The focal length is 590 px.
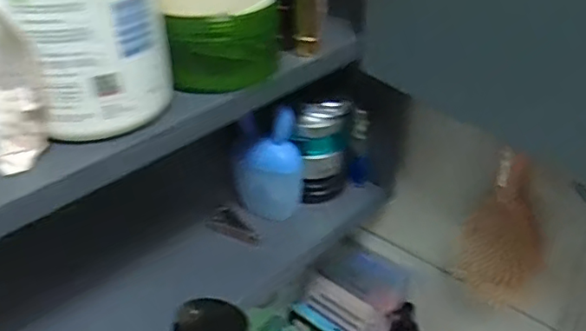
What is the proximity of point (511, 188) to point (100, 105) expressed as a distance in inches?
13.58

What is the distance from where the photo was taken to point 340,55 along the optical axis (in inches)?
18.01

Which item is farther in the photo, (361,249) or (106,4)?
(361,249)

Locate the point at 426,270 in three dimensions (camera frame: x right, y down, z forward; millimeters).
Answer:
(148, 117, 649)

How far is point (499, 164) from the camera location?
50.5cm

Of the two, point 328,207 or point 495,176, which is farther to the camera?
point 328,207

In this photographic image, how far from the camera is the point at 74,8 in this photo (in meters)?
0.304

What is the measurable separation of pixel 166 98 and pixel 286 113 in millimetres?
133

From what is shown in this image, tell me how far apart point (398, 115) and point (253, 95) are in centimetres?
22.4

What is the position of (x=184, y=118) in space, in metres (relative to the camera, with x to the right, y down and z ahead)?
(-0.071, -0.031, 0.386)

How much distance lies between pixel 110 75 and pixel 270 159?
0.644ft

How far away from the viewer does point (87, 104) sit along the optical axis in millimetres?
331

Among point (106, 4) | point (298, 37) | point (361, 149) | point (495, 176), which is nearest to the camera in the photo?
point (106, 4)

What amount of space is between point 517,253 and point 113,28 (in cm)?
40.1

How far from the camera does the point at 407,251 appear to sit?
65.1 centimetres

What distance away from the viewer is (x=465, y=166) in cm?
54.8

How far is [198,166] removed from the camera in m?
0.688

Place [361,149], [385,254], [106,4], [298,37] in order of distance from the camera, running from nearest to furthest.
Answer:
[106,4]
[298,37]
[361,149]
[385,254]

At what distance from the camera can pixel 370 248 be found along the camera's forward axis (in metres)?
0.700

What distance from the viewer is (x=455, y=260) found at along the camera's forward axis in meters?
0.606

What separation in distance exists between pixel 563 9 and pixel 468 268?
0.945ft

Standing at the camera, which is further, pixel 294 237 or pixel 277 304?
pixel 277 304

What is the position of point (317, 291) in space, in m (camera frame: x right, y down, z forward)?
(0.031, 0.156, 0.728)
